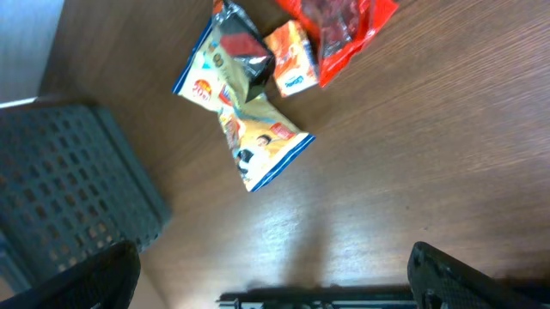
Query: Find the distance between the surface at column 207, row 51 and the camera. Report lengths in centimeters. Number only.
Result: 37.6
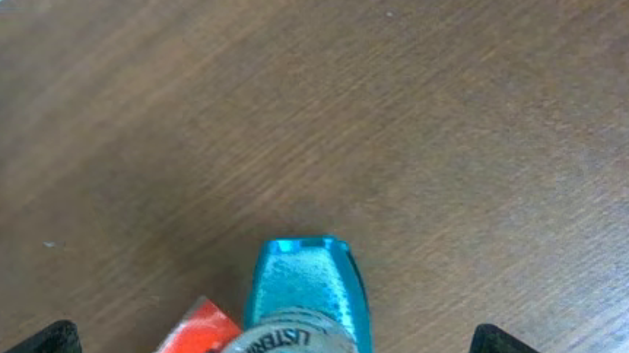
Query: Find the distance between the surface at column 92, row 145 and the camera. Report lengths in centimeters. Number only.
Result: 30.2
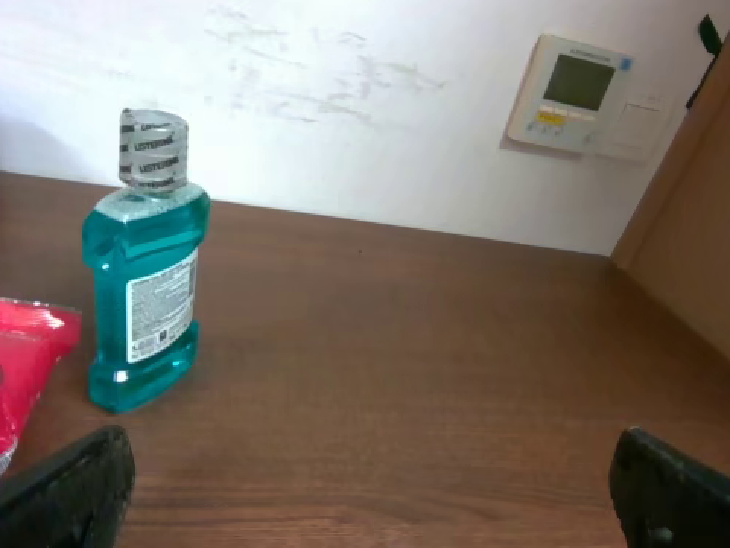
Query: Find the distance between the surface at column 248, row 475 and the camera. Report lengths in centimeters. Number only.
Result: 28.4
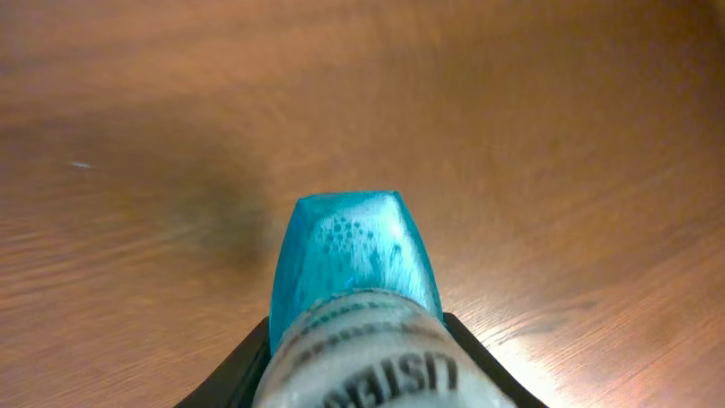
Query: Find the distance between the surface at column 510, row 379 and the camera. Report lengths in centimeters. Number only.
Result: 6.7
